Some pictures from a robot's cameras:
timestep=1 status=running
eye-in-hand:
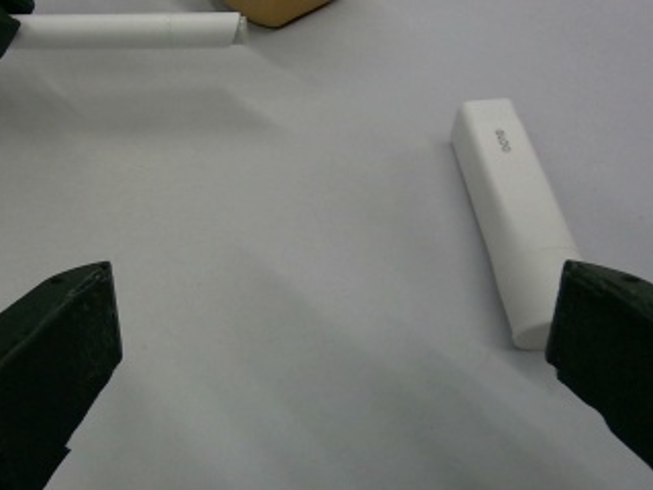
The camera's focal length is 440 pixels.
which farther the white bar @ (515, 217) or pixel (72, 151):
pixel (72, 151)
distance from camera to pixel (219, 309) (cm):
14.6
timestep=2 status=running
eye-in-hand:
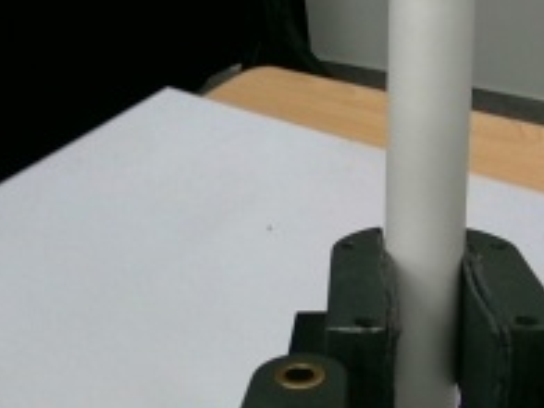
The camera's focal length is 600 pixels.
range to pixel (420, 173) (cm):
9.1
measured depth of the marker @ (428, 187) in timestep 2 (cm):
9.1
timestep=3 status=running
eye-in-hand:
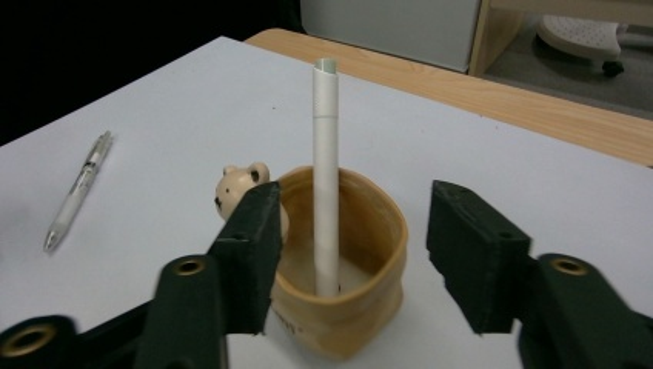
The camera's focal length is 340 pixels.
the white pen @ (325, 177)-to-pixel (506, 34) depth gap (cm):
136.5
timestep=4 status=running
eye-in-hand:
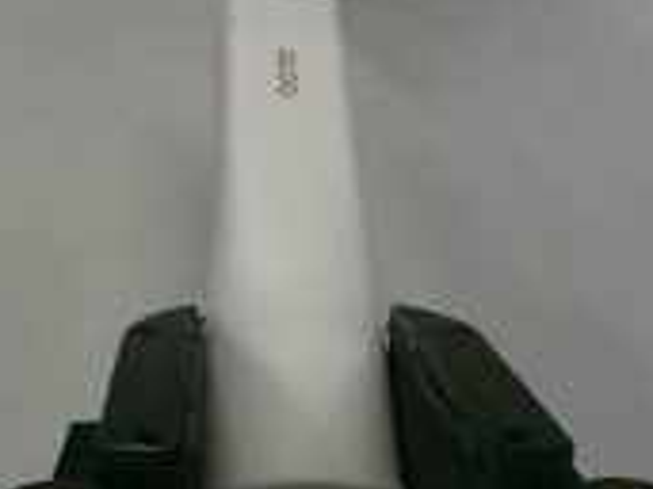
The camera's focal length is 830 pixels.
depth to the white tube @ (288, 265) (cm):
8.9
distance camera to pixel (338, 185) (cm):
9.8
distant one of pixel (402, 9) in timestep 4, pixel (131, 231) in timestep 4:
pixel (402, 9) in timestep 4
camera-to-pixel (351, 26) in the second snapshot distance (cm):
171.1
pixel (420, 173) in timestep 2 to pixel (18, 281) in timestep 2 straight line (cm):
32.2
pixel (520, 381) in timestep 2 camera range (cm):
7.1
